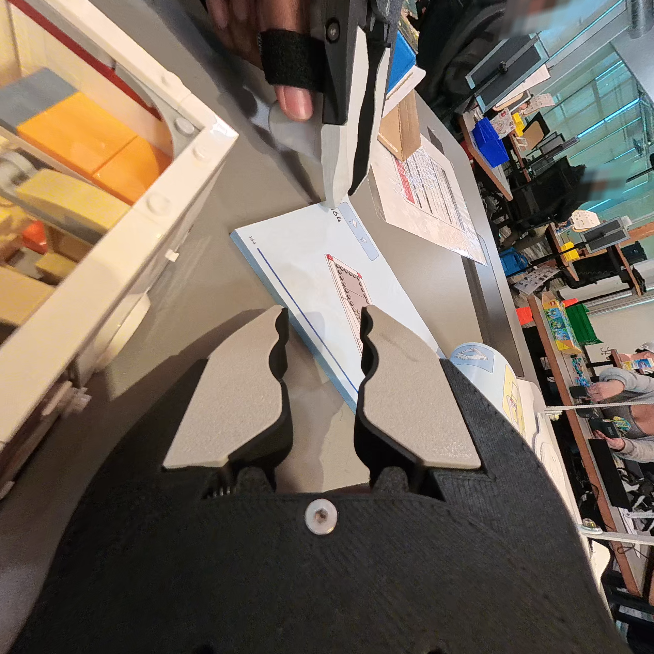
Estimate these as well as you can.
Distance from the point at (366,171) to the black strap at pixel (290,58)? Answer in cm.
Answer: 9.1
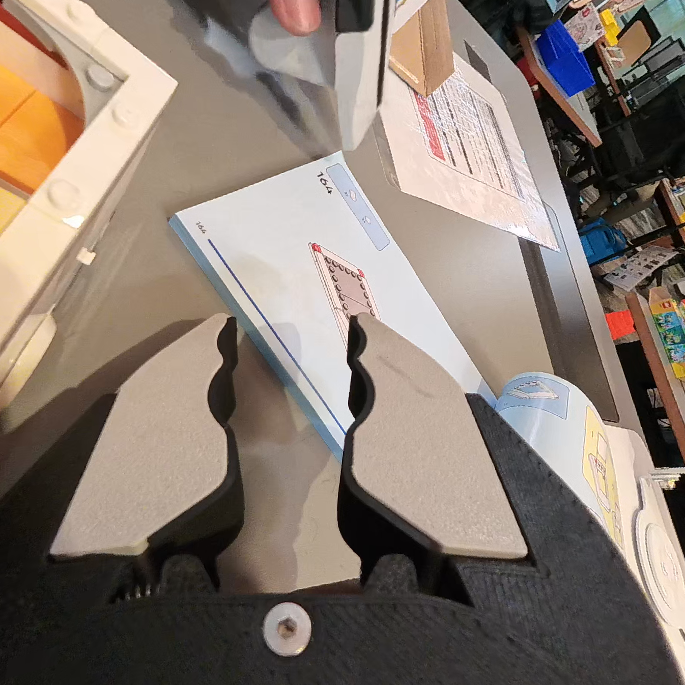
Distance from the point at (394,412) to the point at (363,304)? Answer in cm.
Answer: 12.9
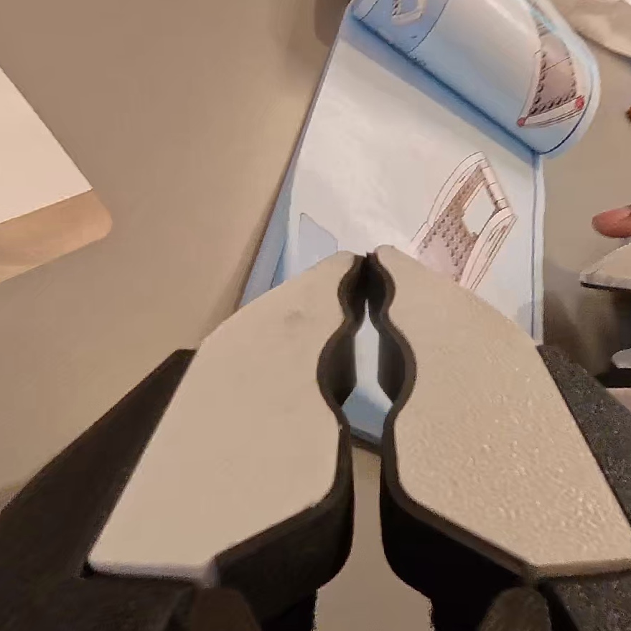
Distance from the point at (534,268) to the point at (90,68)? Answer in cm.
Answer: 19.4
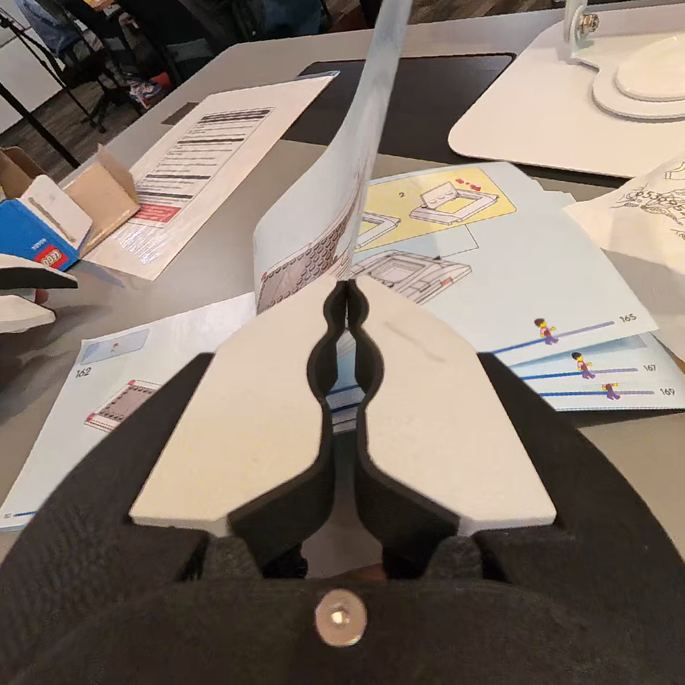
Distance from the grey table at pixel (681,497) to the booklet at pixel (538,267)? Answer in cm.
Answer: 8.9
